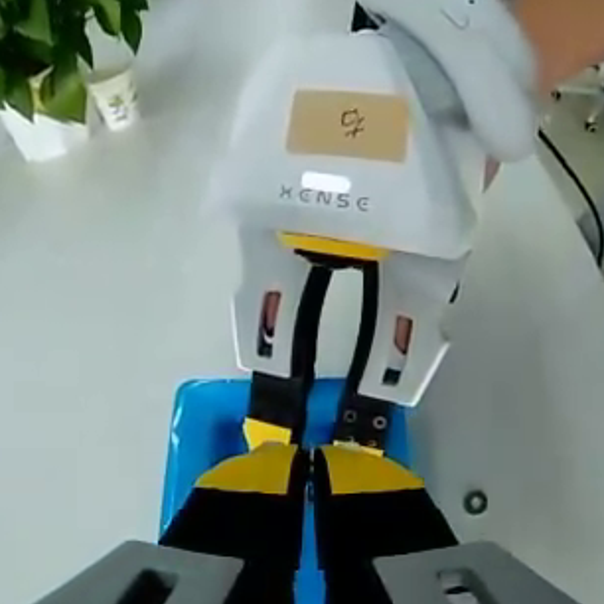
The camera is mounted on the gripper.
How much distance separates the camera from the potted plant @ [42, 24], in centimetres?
28.4 centimetres from the camera.
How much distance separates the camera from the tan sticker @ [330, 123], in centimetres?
8.5 centimetres from the camera.
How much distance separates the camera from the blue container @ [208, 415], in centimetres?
23.2 centimetres from the camera.
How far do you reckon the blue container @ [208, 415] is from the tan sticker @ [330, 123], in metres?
The distance is about 0.201 metres.
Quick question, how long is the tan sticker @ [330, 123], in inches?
1.0 inches.
